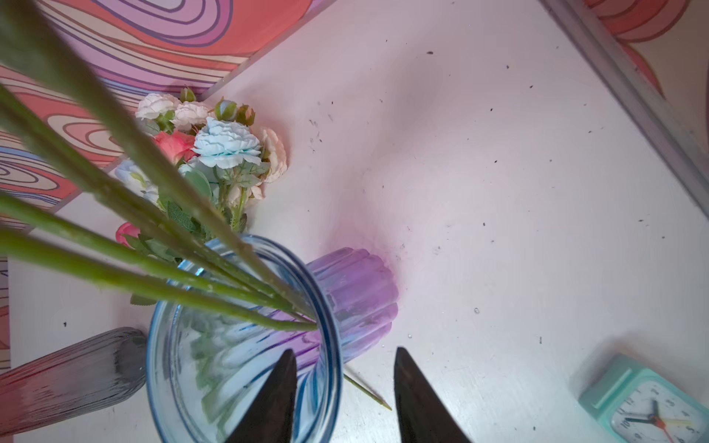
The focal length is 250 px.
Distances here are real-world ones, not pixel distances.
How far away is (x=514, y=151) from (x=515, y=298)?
0.150 meters

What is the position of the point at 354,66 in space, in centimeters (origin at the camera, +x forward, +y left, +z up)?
(35.7, -2.1, 20.9)

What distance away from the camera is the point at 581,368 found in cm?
23.5

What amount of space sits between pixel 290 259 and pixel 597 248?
12.06 inches

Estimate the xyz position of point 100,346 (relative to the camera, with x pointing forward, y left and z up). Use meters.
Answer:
(0.359, 0.348, -0.171)

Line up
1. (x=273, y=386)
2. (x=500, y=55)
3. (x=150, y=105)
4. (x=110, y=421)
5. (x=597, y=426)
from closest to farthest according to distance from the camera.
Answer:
(x=273, y=386) → (x=597, y=426) → (x=500, y=55) → (x=150, y=105) → (x=110, y=421)

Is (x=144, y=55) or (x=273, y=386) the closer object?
(x=273, y=386)

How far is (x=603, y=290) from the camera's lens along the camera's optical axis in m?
0.237

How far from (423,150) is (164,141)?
332 mm

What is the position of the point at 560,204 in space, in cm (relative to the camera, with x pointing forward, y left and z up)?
(25.7, -22.9, 1.6)

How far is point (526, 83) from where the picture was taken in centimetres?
28.1

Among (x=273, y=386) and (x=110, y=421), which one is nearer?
(x=273, y=386)

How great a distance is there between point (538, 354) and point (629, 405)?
61 millimetres

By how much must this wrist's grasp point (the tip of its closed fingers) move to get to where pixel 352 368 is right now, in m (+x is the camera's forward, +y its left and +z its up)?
(0.210, -0.016, -0.119)

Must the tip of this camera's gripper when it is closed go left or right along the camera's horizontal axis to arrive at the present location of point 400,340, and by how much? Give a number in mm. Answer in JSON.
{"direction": "right", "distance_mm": 72}

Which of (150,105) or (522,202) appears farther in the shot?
(150,105)

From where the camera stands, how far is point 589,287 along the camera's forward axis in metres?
0.241

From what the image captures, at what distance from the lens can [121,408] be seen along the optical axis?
1.366 ft

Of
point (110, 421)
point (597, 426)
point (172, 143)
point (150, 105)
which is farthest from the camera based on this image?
point (110, 421)

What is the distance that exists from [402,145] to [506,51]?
0.507 ft

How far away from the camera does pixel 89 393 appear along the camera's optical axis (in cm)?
33.2

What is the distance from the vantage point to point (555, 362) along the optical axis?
0.242m

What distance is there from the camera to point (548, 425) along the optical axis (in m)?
0.238

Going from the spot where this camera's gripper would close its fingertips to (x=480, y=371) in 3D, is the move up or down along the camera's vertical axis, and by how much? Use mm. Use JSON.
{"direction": "down", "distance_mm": 98}

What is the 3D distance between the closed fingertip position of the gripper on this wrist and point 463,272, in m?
0.231

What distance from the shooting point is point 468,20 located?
12.28 inches

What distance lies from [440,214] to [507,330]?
13.2 centimetres
